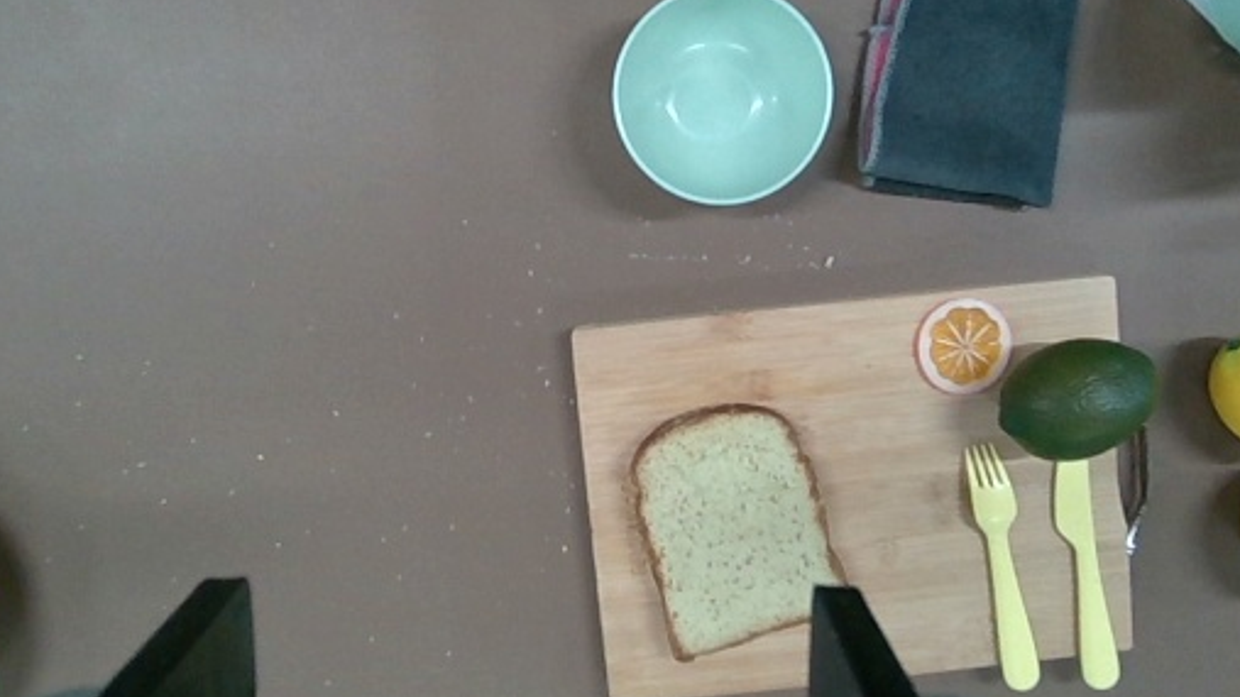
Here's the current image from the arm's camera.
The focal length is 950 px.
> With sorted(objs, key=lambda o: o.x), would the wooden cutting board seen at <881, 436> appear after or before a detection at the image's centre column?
after
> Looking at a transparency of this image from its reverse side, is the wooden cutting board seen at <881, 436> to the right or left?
left
